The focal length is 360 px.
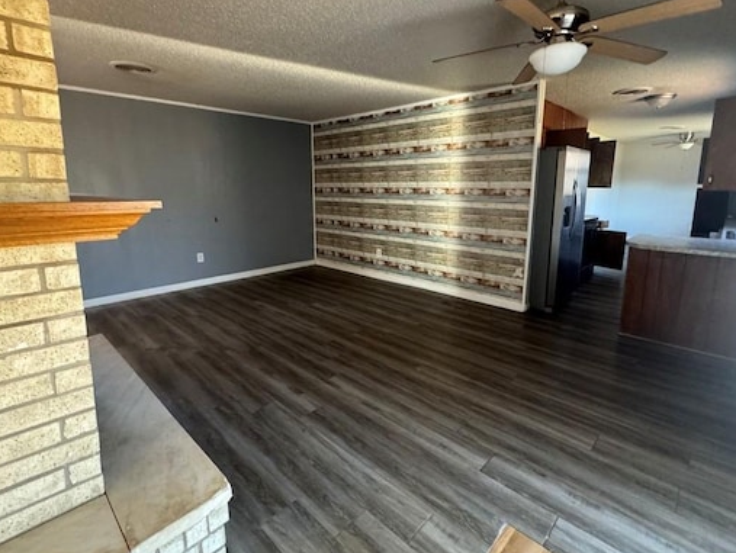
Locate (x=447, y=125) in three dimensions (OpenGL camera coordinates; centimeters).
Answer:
(99, 188, -434)

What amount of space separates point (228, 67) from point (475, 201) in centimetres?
292

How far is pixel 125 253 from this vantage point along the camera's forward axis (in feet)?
14.8

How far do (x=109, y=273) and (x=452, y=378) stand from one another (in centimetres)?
414

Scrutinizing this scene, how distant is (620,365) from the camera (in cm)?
290

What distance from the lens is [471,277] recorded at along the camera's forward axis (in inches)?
177

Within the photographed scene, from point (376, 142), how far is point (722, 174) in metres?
3.77

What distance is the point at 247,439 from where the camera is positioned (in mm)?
2164

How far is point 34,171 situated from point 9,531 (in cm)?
111

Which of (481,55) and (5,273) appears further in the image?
(481,55)

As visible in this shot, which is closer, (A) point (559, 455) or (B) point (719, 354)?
(A) point (559, 455)

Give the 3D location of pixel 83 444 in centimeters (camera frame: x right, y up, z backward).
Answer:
(-96, -56, -131)

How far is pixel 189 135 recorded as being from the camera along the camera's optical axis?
4722 mm

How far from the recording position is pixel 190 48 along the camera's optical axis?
2730 millimetres

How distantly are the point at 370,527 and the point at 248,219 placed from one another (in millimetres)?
4706

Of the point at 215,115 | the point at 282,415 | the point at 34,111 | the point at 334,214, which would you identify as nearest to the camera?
the point at 34,111

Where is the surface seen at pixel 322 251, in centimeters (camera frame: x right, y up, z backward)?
(-78, 47, -637)

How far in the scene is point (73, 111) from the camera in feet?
12.8

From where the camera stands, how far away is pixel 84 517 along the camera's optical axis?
1296 mm

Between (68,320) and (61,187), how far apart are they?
0.42 m

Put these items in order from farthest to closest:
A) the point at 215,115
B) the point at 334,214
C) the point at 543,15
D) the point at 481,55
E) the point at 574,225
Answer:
1. the point at 334,214
2. the point at 215,115
3. the point at 574,225
4. the point at 481,55
5. the point at 543,15

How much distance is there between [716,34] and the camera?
233 centimetres

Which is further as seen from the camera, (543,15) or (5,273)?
(543,15)
